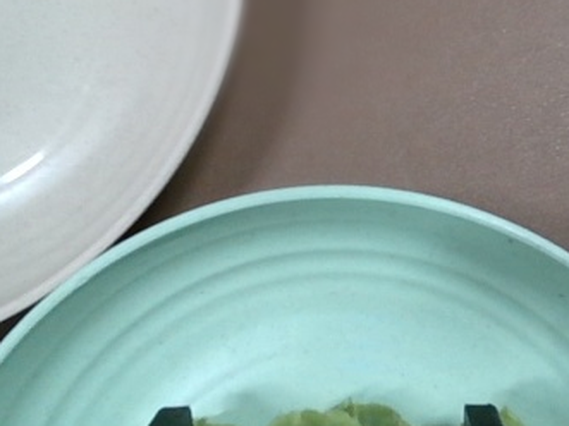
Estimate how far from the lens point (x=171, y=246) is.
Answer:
6.3 inches
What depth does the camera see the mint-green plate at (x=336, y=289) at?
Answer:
6.3 inches
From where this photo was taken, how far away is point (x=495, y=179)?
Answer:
6.7 inches
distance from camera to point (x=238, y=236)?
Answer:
6.3 inches
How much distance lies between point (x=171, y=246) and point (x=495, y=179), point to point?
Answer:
3.3 inches
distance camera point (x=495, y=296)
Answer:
5.9 inches
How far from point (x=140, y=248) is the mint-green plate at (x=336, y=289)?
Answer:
1.8 inches
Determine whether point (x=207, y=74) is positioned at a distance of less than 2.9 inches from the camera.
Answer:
no
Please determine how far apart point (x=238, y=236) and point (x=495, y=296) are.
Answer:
2.4 inches
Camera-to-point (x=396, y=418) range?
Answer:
6.2 inches
